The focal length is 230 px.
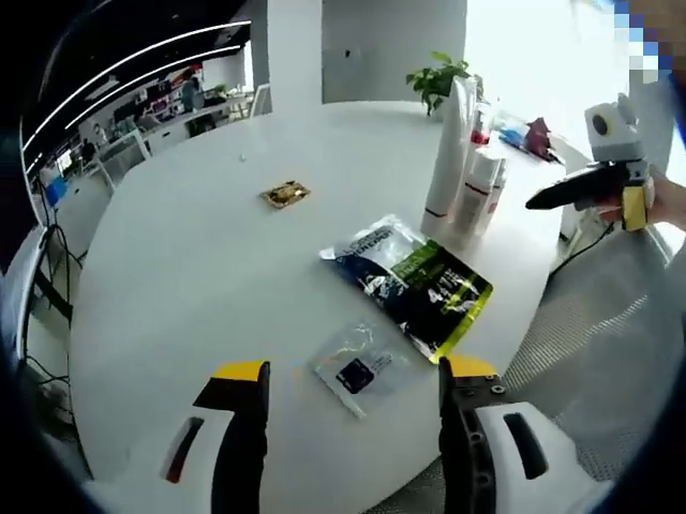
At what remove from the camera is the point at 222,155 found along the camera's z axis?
0.49 m

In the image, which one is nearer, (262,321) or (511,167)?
(262,321)

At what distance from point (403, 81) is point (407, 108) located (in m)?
1.77

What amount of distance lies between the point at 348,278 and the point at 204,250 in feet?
0.62

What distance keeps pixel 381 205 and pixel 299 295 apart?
0.18 metres

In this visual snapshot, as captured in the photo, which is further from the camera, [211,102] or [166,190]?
[211,102]

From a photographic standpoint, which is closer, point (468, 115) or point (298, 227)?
point (468, 115)

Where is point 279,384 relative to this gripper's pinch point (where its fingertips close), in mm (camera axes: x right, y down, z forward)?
(-50, 49, 25)

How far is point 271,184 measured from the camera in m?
0.36

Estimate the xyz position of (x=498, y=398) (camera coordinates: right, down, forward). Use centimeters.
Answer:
(5.7, 5.3, 5.8)

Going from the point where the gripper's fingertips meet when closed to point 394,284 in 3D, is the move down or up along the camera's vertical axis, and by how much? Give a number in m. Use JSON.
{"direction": "up", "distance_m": 0.024}

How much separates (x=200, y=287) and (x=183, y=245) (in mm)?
95

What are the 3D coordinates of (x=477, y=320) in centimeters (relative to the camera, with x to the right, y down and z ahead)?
(12.6, 6.2, 18.8)

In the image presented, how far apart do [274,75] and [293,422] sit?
3.01 metres

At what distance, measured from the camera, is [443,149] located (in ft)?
0.64

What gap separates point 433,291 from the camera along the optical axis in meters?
0.21

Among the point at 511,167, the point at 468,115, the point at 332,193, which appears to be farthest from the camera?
the point at 511,167

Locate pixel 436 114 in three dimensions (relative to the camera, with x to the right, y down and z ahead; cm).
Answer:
(39.5, -63.3, 80.6)

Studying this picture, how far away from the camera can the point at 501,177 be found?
0.20 meters

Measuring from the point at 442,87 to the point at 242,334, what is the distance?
1065 millimetres

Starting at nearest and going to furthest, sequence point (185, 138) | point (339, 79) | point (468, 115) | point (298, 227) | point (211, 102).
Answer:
point (468, 115) → point (298, 227) → point (185, 138) → point (211, 102) → point (339, 79)

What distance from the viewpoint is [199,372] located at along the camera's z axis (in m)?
0.15

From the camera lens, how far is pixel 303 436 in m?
0.12

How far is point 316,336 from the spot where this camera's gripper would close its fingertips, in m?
0.06

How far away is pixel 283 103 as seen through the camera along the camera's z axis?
2.27 m

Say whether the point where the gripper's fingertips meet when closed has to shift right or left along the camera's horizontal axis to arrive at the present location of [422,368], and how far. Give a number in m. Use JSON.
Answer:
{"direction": "right", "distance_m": 0.063}

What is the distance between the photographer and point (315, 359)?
0.548 feet
